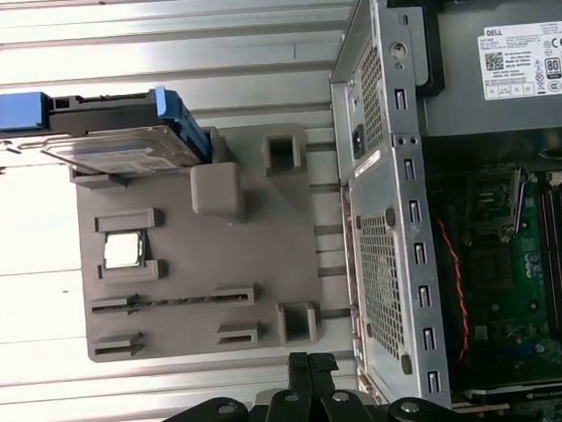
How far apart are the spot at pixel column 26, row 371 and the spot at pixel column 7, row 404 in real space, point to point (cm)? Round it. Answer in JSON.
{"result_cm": 3}

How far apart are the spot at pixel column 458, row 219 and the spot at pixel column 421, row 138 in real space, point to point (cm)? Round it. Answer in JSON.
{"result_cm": 16}

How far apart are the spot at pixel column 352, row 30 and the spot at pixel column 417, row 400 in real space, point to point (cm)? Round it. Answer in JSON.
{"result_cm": 25}

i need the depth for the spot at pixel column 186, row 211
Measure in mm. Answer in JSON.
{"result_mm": 367}

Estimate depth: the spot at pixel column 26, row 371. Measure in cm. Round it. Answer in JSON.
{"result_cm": 36}

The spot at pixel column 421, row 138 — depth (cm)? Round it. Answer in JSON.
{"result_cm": 23}

